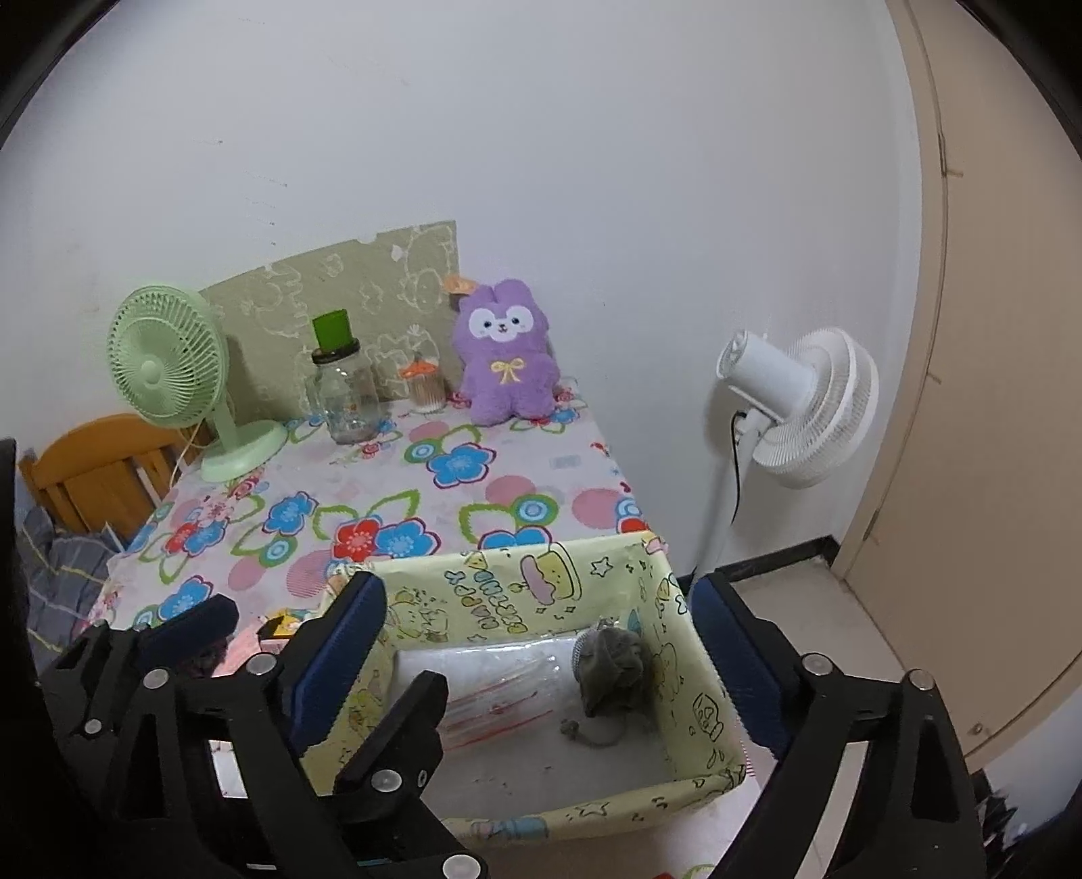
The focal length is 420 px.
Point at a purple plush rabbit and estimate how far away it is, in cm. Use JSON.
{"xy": [501, 330], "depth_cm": 54.9}
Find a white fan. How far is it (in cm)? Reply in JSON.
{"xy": [813, 395], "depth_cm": 54.5}
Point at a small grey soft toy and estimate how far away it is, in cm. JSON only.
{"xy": [610, 660], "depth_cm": 20.1}
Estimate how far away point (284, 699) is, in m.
0.06
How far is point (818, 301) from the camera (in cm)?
67.6
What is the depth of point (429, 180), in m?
0.50
